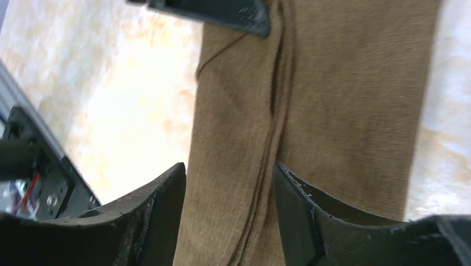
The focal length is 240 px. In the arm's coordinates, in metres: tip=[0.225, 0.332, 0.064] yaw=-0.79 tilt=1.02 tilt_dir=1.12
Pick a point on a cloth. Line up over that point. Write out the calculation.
Cloth: pixel (309, 94)
Spot straight below the gripper: (251, 164)
Gap right in the picture ≈ 0.041 m
Gap up in the picture ≈ 0.050 m
Picture right, in the arm's axes = (cos(yaw), sin(yaw)) = (cos(-0.79), sin(-0.79)) = (0.704, -0.710)
Picture up, in the arm's axes = (-sin(yaw), cos(yaw)) = (0.710, 0.704)
Move = gap right * picture right + gap up * picture up = 0.041 * (0.704, -0.710) + 0.050 * (0.710, 0.704) = (0.064, 0.006) m
Target = tip + move = (0.225, 0.332) + (0.064, 0.006) = (0.289, 0.338) m
Length of the move = sqrt(0.064^2 + 0.006^2) = 0.064 m
Lined up before the move (within 0.02 m)? 0.064 >= 0.02, so no
